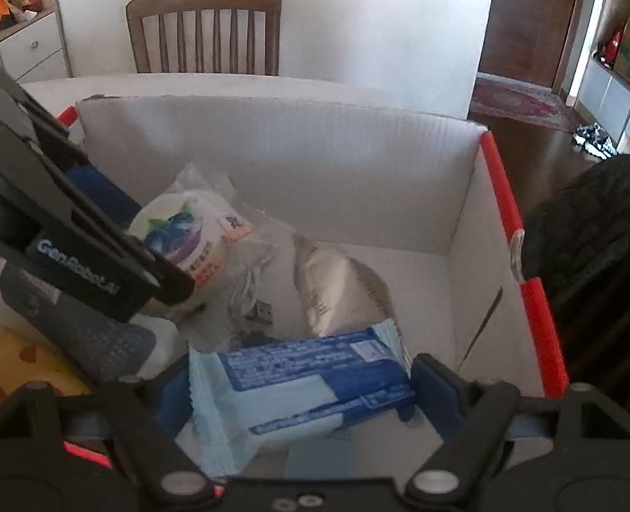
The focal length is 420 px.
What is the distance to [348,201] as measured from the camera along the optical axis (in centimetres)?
29.6

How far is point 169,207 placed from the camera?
222mm

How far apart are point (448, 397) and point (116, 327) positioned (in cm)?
13.5

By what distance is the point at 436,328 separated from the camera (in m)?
0.268

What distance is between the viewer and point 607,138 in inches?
78.66

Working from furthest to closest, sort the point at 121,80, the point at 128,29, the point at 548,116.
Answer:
the point at 548,116 > the point at 128,29 > the point at 121,80

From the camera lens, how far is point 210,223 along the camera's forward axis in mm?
219

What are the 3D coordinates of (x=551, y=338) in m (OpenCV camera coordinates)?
(0.086, 0.030, 0.136)

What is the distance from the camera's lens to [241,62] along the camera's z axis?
1142mm

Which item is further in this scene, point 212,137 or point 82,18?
point 82,18

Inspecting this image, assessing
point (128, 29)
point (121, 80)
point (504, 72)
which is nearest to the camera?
point (121, 80)

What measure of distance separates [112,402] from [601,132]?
2.780 meters

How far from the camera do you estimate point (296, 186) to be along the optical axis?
293mm

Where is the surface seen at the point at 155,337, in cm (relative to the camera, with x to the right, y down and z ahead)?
(-6.9, 3.5, 17.2)

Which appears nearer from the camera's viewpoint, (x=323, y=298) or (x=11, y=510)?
(x=11, y=510)

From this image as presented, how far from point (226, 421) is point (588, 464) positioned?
8.5 cm

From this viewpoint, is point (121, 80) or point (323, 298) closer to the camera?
point (323, 298)

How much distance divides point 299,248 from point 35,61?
4.189 feet

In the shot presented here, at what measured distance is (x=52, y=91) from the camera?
1.757 ft

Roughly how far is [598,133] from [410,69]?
5.622ft

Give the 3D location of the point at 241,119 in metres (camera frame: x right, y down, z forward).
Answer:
(-0.047, -0.088, 0.262)

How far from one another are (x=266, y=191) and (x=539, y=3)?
3001 millimetres

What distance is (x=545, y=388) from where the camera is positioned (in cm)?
12.9
